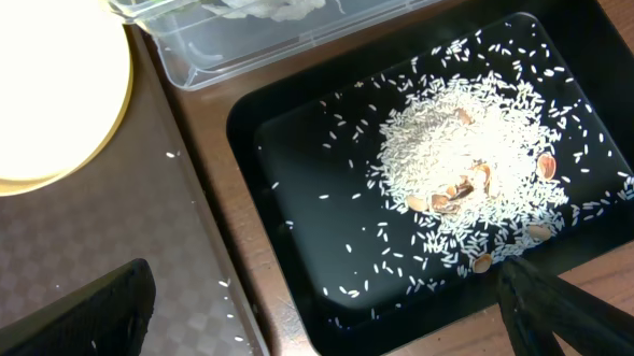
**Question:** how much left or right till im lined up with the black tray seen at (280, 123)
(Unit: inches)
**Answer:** Left: 1.2 inches.

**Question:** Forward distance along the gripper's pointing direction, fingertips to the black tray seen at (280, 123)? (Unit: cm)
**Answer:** 19.0 centimeters.

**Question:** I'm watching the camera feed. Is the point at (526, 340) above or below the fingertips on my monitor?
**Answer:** Below.

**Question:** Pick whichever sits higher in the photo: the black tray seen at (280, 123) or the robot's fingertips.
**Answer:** The black tray seen at (280, 123).

